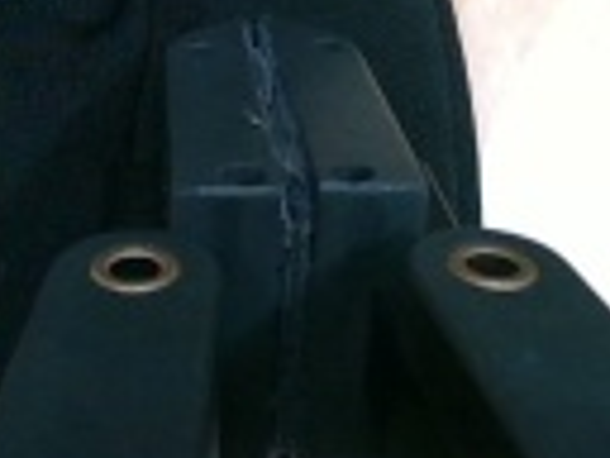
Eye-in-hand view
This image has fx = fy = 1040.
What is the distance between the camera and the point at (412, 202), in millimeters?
83
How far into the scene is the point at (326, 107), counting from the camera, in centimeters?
9.3
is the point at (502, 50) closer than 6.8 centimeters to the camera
no
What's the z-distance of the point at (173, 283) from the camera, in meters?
0.074
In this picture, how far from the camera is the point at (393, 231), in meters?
0.083
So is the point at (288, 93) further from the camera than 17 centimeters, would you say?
no
